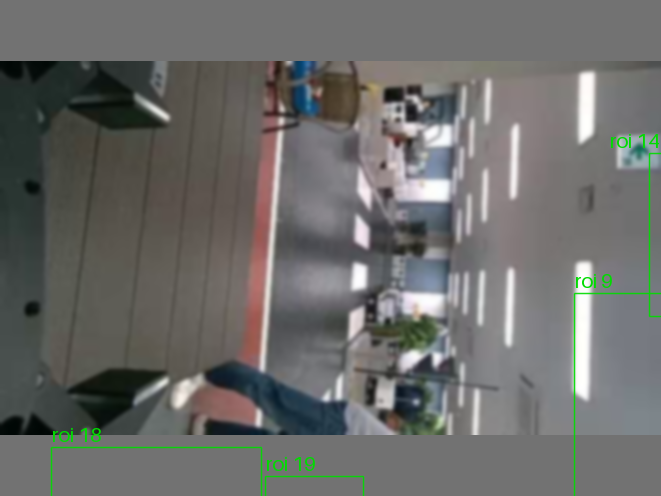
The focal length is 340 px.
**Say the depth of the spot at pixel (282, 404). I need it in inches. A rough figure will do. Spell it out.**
sixty-two inches

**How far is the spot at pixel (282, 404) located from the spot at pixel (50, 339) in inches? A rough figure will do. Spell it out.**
fifty-four inches

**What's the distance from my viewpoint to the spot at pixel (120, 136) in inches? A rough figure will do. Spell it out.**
seventeen inches

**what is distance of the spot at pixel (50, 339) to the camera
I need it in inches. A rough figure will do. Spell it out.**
fourteen inches

